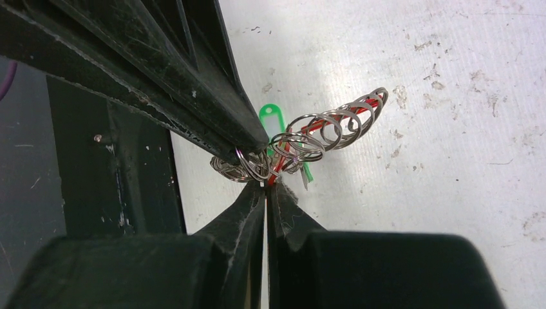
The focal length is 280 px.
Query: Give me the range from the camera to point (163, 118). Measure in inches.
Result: 3.5 inches
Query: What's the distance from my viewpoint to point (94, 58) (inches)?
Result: 3.0 inches
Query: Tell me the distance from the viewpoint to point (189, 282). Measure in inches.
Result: 1.4 inches
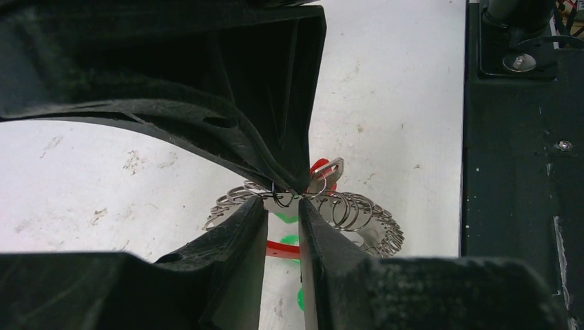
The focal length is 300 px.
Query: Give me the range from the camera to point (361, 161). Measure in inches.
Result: 11.6 inches
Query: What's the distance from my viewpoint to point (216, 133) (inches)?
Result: 3.4 inches
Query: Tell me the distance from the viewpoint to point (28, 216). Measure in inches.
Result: 13.3 inches
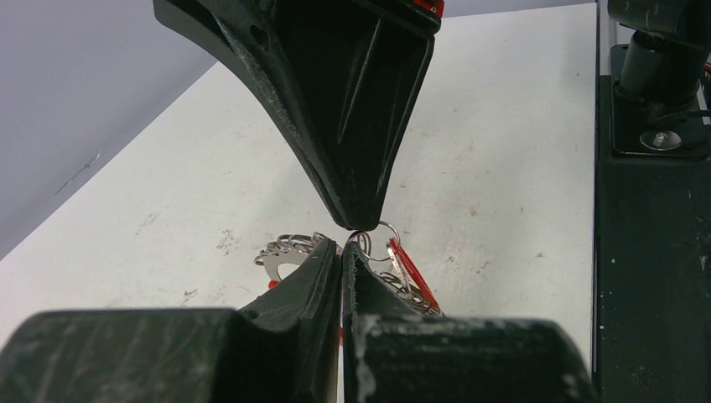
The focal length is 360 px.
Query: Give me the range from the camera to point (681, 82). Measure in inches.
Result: 13.2 inches
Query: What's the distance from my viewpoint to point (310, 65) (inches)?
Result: 5.0 inches
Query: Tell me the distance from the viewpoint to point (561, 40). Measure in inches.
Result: 19.5 inches
